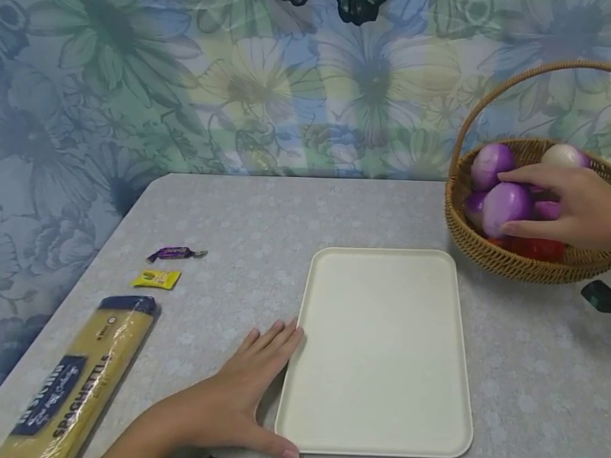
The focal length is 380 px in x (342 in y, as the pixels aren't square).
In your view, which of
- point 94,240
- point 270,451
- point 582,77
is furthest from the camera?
point 94,240

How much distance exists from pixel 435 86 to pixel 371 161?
183 millimetres

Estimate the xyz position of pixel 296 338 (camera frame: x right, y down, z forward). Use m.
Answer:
(-0.009, 0.152, 0.480)

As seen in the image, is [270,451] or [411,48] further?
[411,48]

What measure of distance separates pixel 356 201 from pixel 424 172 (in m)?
0.15

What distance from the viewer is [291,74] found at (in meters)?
0.58

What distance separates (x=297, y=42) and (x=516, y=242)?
440 mm

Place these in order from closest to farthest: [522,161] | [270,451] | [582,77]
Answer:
[270,451], [582,77], [522,161]

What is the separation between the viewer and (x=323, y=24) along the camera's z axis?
1.682ft

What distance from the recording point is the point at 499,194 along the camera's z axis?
0.40 meters

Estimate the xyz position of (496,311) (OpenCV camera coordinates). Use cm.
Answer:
(25.6, 12.5, 46.8)

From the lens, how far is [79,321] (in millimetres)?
585

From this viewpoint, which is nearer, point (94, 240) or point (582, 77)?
point (582, 77)

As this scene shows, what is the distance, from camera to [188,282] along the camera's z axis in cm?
59.8

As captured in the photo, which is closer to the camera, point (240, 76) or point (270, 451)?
point (270, 451)

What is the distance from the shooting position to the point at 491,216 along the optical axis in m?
0.40

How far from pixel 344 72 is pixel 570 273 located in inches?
17.27

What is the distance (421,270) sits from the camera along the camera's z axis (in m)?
0.53

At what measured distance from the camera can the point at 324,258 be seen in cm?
57.9

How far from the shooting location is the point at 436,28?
0.48 meters

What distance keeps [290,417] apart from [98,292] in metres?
0.35

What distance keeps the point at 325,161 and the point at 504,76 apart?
34.2 centimetres

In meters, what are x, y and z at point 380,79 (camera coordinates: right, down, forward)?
(0.110, -0.245, 0.549)
